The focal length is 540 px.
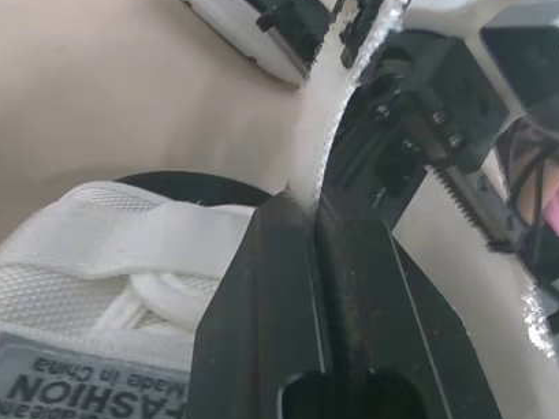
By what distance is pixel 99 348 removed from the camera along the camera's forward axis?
88 mm

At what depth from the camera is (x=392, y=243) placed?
7.2 centimetres

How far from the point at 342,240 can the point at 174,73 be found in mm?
194

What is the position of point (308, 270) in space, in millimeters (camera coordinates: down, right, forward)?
(7, 3, 67)

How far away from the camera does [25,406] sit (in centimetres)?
7.7

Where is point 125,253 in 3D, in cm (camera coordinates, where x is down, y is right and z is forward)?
(0.9, -3.2, 11.1)

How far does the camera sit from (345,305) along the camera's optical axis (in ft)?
0.209

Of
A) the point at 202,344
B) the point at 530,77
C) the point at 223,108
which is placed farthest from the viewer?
the point at 223,108

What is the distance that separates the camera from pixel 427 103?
0.538ft

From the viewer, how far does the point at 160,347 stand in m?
0.092

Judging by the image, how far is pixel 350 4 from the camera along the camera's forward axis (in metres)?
0.081

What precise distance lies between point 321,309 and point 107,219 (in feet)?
0.241

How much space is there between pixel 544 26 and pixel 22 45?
172 mm

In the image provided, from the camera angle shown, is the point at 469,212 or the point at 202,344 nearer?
the point at 202,344

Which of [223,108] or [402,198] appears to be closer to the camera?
[402,198]

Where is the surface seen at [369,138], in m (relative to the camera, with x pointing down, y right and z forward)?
(-0.023, 0.029, 0.178)

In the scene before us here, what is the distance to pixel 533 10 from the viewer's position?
138 millimetres

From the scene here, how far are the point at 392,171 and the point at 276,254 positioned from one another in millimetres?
121

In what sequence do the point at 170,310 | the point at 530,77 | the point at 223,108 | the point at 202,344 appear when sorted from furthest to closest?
the point at 223,108 > the point at 530,77 > the point at 170,310 > the point at 202,344

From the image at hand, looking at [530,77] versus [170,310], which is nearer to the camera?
[170,310]

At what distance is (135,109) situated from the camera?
0.701 feet

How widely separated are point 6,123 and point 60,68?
40mm
